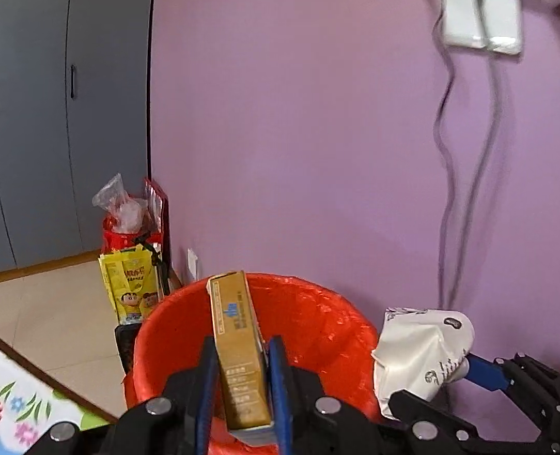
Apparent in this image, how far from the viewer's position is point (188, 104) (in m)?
0.936

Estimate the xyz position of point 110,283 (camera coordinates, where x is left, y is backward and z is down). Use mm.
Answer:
(623, -1044, 195)

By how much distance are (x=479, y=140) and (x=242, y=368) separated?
0.299 m

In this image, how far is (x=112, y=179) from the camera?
51.68 inches

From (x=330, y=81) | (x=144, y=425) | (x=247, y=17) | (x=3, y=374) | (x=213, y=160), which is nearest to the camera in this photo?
(x=144, y=425)

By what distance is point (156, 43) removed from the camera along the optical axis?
1.211m

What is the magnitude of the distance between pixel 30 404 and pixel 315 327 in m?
0.360

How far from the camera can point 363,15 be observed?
0.340m

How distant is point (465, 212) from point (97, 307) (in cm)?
140.4

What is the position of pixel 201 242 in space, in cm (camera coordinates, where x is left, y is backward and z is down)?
(25.4, -100.8, 4.6)

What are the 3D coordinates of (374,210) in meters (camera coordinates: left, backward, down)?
(-0.121, -0.397, -0.023)

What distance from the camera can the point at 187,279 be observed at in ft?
3.984

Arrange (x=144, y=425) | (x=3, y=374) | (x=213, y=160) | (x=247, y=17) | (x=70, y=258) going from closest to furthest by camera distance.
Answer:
(x=144, y=425) → (x=3, y=374) → (x=247, y=17) → (x=213, y=160) → (x=70, y=258)

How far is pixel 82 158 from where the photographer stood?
1.309 m

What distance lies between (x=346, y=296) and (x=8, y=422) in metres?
0.469

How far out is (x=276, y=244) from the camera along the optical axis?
24.12 inches

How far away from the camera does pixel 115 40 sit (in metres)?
1.174

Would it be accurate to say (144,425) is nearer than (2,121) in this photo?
Yes

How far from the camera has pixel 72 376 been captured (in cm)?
86.4

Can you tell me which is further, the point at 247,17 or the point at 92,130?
the point at 92,130

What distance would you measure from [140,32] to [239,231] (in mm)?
1214

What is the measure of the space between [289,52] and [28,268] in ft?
5.462

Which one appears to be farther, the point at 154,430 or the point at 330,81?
the point at 330,81
